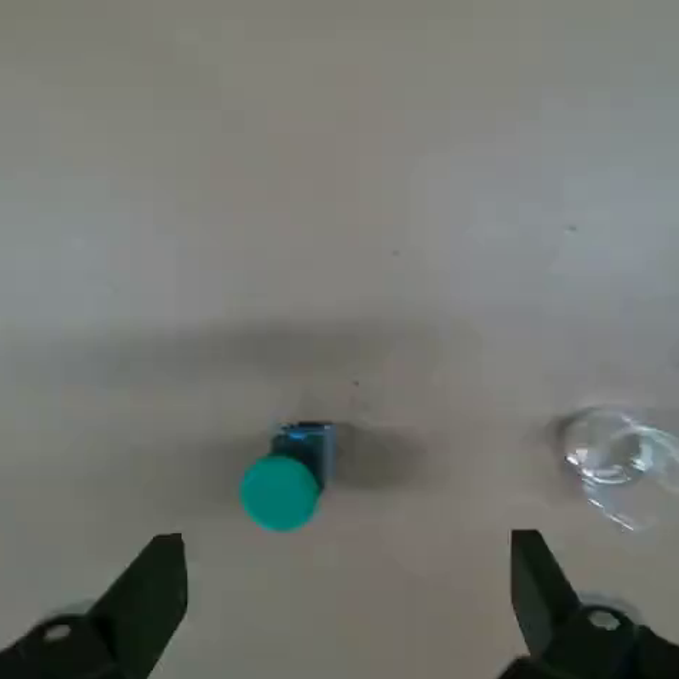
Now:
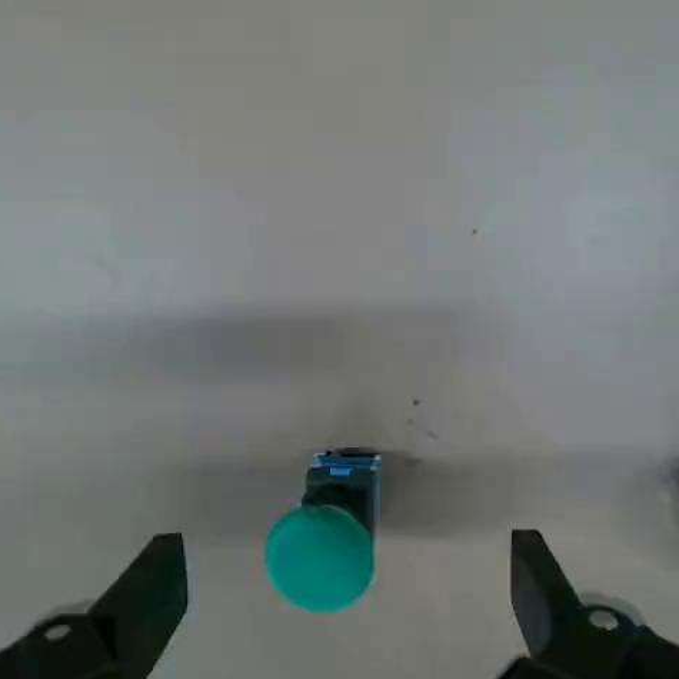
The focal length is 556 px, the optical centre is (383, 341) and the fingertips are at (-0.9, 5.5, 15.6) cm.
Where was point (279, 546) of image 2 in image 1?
[250, 483]
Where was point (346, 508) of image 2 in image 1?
[301, 461]
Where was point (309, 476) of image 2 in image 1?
[274, 440]
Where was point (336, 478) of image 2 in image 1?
[294, 440]
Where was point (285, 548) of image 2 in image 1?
[255, 484]
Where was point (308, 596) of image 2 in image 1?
[271, 517]
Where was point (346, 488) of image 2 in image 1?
[301, 447]
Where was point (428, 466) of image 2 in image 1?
[367, 433]
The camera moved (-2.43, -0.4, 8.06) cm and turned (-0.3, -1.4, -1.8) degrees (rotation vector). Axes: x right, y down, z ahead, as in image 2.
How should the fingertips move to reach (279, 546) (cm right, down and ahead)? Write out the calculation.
In image 1: (250, 483)
Lens distortion: small
With the camera's turn undone = (250, 483) rotated by (0.3, 1.4, 1.8) degrees = (260, 475)
Disparity in y = 475 - 546 = -71 px
Pixels from centre = 475 - 341 = 134 px
Depth = (focal length · move down - pixels from centre · move ahead) / disparity = (556 · (-0.4) - 134 · 8.06) / (-71) = (-222.4 - 1080.04) / (-71) = -1302.44 / (-71) = 18.3 cm
Right of the camera = (x - centre x) · depth / focal length = (279 - 383) · 18.3 / 556 = -3.4 cm
Down from the camera = (y - centre y) · depth / focal length = (546 - 341) · 18.3 / 556 = 6.7 cm
From the fingertips = (right, down, depth) - fingertips = (-3.4, 6.7, 18.3) - (-0.9, 5.5, 15.6) = (-2.5, 1.2, 2.7) cm
Between the fingers? no
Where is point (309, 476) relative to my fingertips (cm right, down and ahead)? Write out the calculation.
In image 1: (274, 440)
Lens distortion: small
With the camera's turn undone = (274, 440) rotated by (0.3, 1.4, 1.8) degrees = (285, 433)
Disparity in y = 433 - 476 = -43 px
Pixels from centre = 433 - 341 = 92 px
Depth = (focal length · move down - pixels from centre · move ahead) / disparity = (556 · (-0.4) - 92 · 8.06) / (-43) = (-222.4 - 741.52) / (-43) = -963.92 / (-43) = 22.4 cm
Right of the camera = (x - centre x) · depth / focal length = (309 - 383) · 22.4 / 556 = -3.0 cm
Down from the camera = (y - centre y) · depth / focal length = (476 - 341) · 22.4 / 556 = 5.4 cm
From the fingertips = (right, down, depth) - fingertips = (-3.0, 5.4, 22.4) - (-0.9, 5.5, 15.6) = (-2.1, -0.1, 6.8) cm
Between the fingers? no
